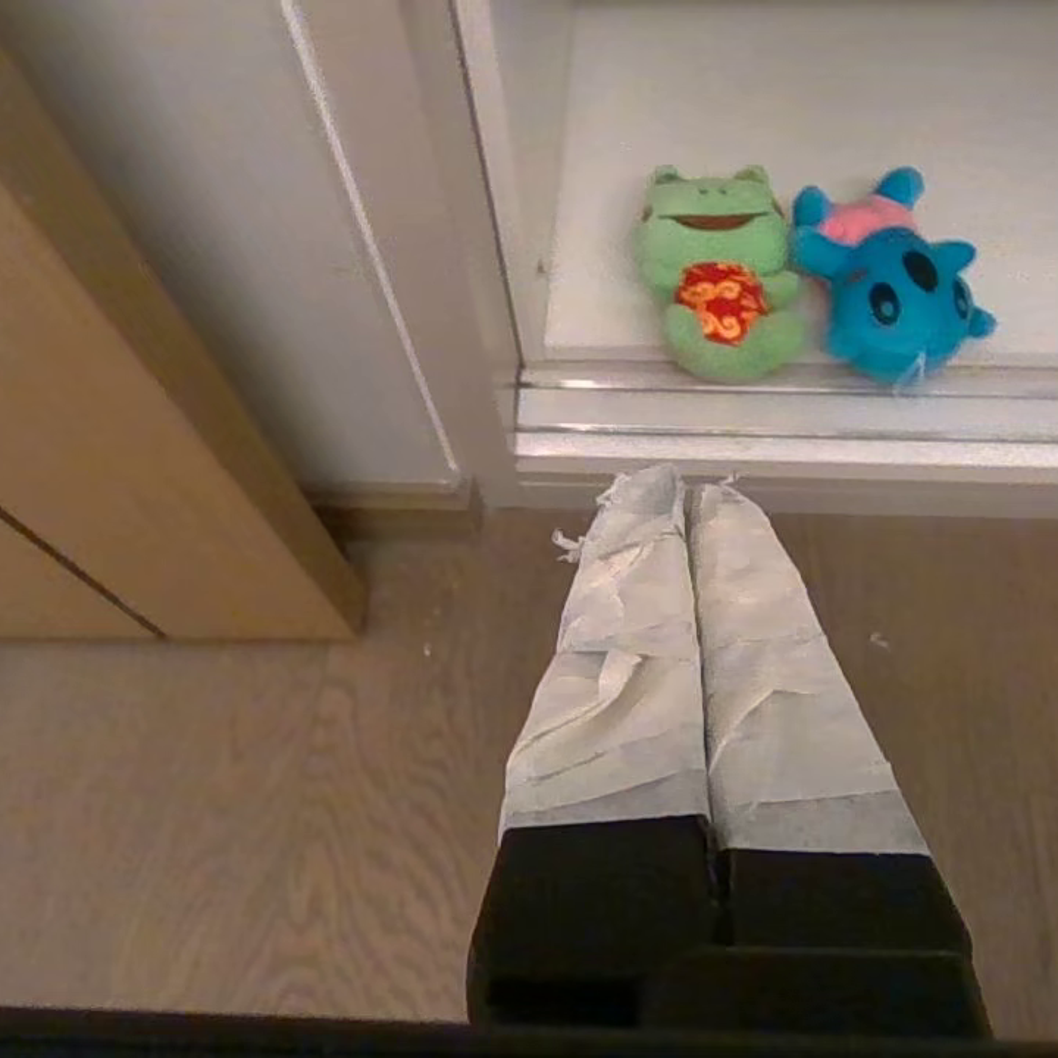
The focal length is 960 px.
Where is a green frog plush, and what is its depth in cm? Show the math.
Pixel: (711, 232)
Edges: (701, 178), (738, 382)
Size in pixels = sqrt((738 - 701)^2 + (382 - 178)^2) = 207 px
Real size: about 16.6 cm
Depth = focal length * real size / size in pixels = 960 * 16.6 / 207 = 77.0 cm
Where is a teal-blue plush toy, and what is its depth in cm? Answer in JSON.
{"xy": [908, 313], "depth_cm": 68.8}
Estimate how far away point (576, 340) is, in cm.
80.1
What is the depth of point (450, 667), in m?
0.765
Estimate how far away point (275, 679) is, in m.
0.768
